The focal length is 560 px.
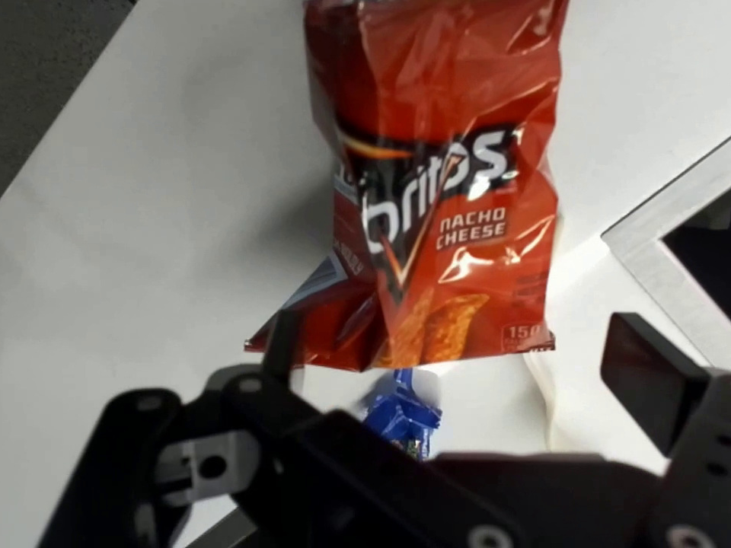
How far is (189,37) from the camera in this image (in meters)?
0.23

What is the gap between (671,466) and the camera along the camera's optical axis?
87mm

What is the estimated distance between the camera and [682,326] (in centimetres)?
25.5

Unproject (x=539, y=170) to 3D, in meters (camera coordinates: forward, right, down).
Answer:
(0.173, 0.053, -0.032)

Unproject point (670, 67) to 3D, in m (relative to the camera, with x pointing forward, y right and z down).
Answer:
(0.215, 0.115, -0.078)

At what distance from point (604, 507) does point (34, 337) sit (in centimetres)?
29.7

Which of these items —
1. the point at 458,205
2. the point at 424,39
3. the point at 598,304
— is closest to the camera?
the point at 424,39

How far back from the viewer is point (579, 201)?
0.24 meters

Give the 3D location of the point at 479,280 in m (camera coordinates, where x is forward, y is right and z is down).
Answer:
(0.183, 0.037, 0.002)

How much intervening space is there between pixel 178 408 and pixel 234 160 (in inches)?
6.21

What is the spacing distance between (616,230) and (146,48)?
211 millimetres

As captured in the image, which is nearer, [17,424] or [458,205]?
[458,205]

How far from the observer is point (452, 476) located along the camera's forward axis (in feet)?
0.29

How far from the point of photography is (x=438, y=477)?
80 millimetres

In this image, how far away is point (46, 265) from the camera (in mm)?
274

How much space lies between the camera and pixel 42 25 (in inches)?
44.65

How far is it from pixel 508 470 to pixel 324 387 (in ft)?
0.66

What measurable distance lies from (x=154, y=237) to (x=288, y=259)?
0.212 feet

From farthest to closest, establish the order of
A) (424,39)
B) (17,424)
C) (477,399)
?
(17,424) > (477,399) > (424,39)

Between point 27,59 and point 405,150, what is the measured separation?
4.320 ft

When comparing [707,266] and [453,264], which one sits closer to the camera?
[453,264]

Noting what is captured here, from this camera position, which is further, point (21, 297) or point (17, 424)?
point (17, 424)

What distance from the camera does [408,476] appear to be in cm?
8.3
